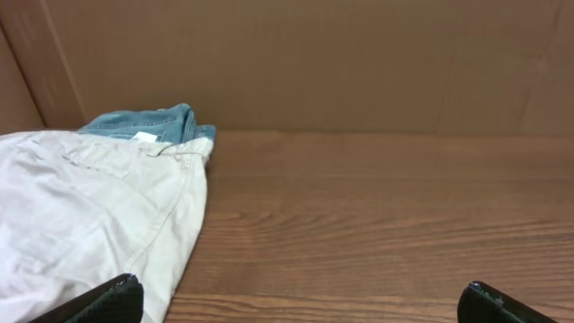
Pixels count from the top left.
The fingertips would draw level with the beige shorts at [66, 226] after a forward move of 0.204 metres.
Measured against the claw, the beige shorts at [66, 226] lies left.
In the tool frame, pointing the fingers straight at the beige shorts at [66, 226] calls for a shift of 0.237 metres to the left and 0.120 metres down.
